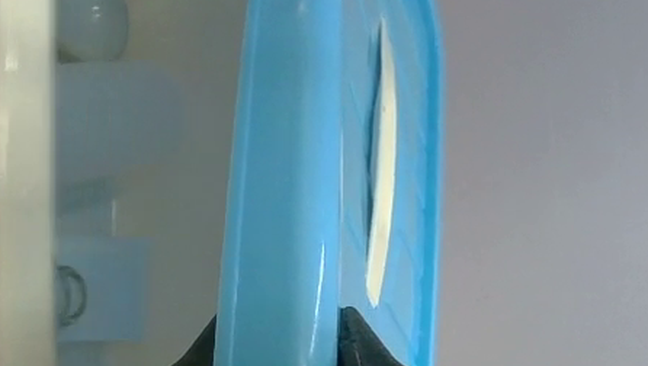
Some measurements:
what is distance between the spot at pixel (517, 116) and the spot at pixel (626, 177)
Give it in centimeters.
about 9.7 centimeters
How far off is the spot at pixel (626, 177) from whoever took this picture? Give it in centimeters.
about 49.6 centimeters
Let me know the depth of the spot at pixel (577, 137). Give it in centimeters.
about 51.3 centimeters
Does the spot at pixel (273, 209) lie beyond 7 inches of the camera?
no
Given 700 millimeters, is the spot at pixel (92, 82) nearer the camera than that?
yes
